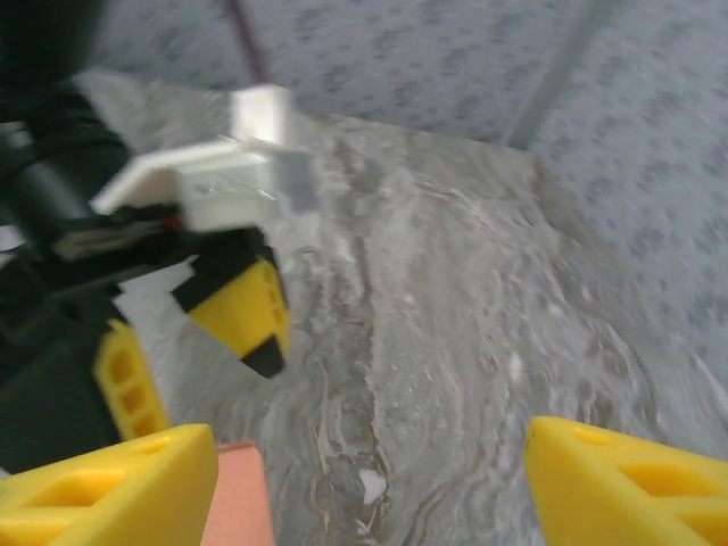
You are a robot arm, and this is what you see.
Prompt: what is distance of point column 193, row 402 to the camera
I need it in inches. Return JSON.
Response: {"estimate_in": 11.6}

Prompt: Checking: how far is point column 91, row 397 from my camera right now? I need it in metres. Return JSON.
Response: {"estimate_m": 0.129}

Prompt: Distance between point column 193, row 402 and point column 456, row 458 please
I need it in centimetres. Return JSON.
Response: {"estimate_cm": 18.8}

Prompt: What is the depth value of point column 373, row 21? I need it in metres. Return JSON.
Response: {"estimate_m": 0.622}

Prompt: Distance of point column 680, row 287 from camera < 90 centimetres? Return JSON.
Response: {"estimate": true}

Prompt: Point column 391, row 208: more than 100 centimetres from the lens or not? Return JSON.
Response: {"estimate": false}

